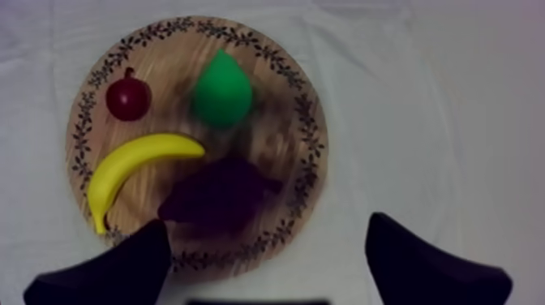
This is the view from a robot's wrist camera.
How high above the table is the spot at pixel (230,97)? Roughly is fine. about 5 centimeters
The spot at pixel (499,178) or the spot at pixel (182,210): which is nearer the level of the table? the spot at pixel (499,178)
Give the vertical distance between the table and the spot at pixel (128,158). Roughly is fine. about 3 centimeters
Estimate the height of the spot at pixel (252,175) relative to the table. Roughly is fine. about 4 centimeters
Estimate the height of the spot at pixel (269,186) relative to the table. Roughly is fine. about 3 centimeters
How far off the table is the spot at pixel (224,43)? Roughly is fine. about 0 centimeters
